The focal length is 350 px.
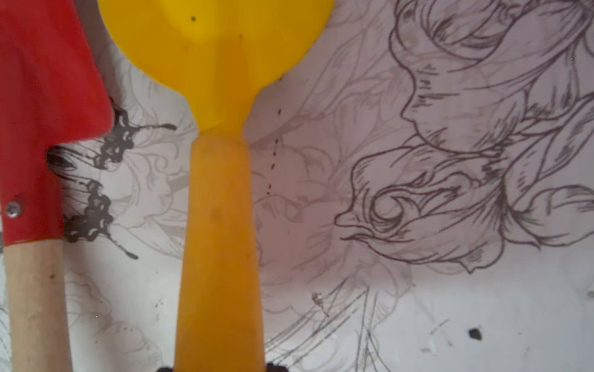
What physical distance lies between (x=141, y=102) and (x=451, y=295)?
12.0cm

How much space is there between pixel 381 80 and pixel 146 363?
12.3cm

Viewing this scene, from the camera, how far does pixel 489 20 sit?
0.390 ft

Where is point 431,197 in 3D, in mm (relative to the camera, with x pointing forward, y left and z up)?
(125, -41, -3)

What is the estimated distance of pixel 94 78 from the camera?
0.10 m

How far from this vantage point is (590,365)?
0.14 metres

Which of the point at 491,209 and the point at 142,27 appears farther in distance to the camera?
the point at 491,209

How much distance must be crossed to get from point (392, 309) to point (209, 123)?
0.281ft

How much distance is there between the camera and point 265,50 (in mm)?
102

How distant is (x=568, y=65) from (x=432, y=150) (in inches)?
1.68

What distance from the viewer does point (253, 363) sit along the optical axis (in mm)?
75

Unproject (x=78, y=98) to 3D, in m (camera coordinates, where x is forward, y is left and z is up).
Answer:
(0.102, 0.071, 0.026)

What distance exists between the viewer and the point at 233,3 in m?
0.10

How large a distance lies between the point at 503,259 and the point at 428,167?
0.124ft

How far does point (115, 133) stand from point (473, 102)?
11.5 cm

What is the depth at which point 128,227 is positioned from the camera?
0.379 ft

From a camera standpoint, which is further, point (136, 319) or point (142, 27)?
point (136, 319)

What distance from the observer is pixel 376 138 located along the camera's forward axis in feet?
0.40

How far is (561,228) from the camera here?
0.13 metres

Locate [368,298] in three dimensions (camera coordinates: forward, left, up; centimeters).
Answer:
(12.8, -2.3, -3.6)

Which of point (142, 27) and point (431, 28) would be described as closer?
point (142, 27)
